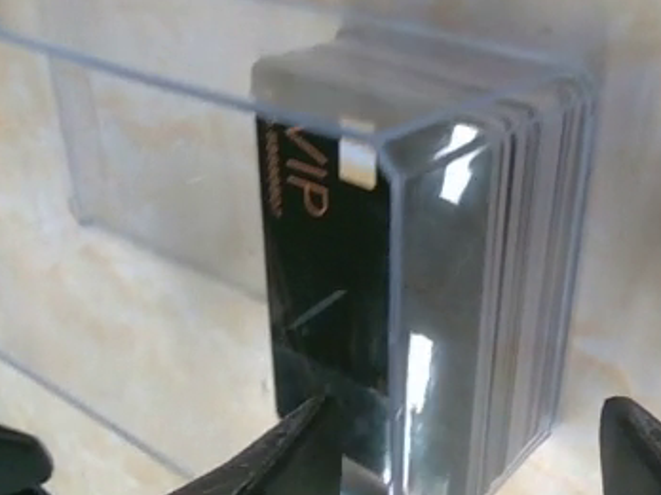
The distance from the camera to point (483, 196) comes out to 14 centimetres.
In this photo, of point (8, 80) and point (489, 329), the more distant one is point (8, 80).
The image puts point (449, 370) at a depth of 15 centimetres.
